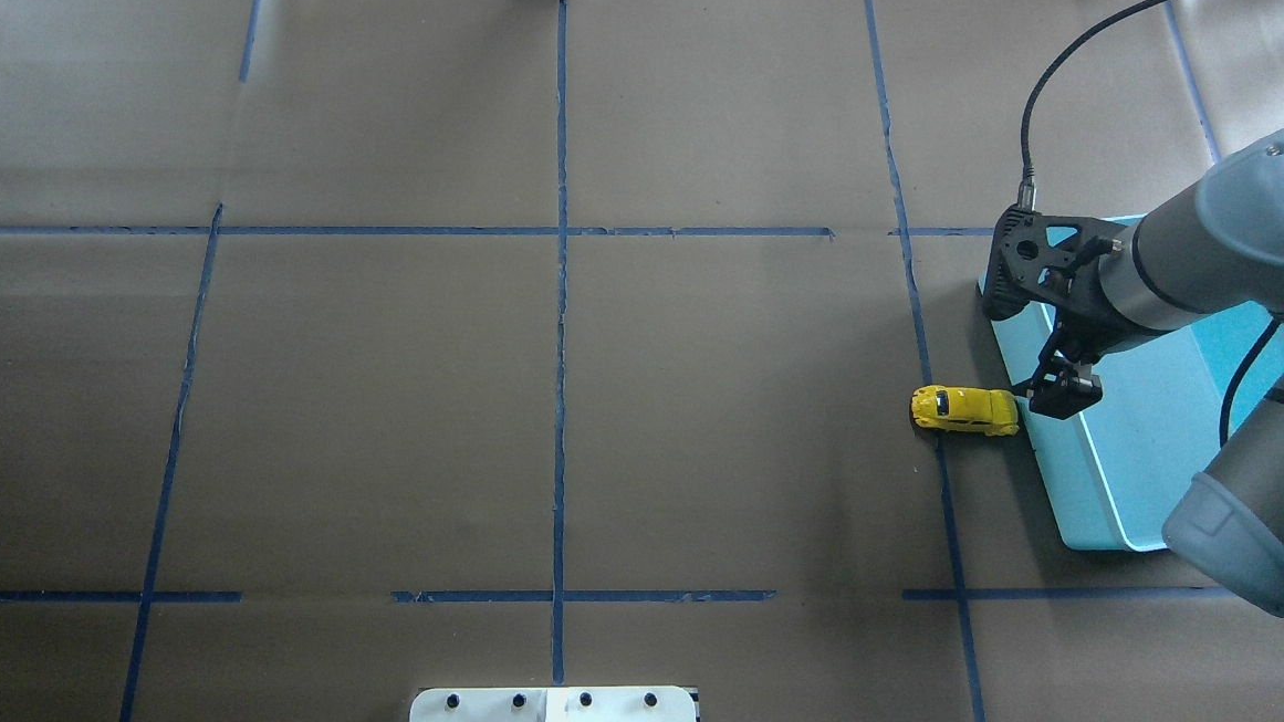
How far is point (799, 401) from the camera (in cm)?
82.7
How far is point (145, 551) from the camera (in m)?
0.765
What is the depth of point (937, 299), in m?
0.872
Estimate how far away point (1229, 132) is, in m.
0.948
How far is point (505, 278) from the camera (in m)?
0.879
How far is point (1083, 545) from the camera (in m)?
0.760
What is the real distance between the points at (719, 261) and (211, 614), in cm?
64.0
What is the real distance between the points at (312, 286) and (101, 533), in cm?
32.2
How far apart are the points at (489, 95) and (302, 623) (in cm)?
63.4
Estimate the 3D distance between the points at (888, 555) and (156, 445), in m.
0.756
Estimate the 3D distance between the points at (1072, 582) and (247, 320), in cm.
90.0
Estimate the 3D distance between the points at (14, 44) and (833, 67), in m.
1.039
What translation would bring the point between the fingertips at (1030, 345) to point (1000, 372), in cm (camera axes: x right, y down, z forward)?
5.0, 3.3, 14.1
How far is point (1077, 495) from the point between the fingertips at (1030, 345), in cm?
17.7
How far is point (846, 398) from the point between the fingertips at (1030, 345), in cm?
18.7
